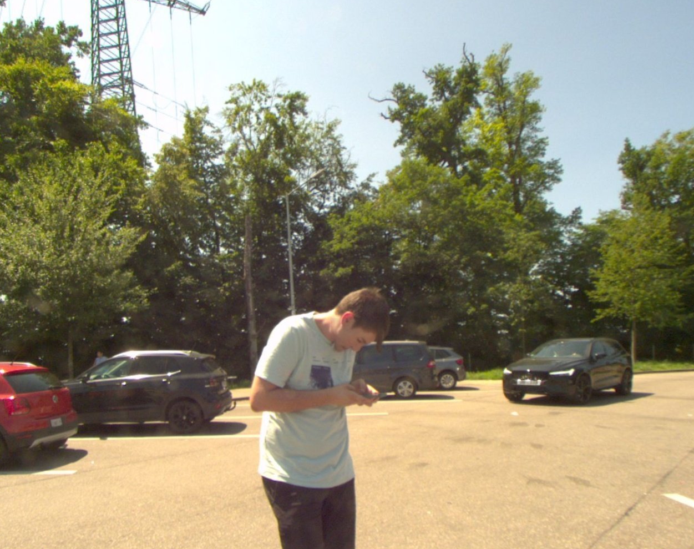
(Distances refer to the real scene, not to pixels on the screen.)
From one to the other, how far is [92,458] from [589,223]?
1835 inches

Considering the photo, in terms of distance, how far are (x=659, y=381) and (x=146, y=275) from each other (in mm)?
22070

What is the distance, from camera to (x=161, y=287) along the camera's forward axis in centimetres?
2234

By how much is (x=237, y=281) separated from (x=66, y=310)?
1177cm

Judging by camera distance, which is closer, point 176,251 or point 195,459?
point 195,459

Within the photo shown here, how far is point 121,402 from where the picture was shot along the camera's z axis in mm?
8848

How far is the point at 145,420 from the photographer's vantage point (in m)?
8.80

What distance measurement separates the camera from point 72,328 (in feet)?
54.3

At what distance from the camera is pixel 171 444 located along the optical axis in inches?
335

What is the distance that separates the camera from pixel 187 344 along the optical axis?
22.4m

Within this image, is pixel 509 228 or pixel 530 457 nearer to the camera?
pixel 530 457

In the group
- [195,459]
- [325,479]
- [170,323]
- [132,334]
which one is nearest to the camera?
[325,479]

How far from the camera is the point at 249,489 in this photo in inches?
77.8

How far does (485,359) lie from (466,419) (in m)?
24.8

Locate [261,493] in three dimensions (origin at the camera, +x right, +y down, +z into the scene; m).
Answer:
(-0.35, 0.89, 1.92)

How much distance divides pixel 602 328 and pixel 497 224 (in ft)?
44.3

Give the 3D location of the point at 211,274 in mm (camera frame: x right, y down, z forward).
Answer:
(-6467, 36, 23528)

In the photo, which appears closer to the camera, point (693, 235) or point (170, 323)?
point (170, 323)

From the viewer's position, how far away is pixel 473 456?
24.3 feet

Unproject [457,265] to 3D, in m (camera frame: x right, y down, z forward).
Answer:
(5.64, -0.34, 27.77)

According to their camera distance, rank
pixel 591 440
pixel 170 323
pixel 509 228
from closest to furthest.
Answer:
pixel 591 440
pixel 170 323
pixel 509 228

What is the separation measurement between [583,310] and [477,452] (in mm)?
33712

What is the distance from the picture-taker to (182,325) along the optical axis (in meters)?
22.7
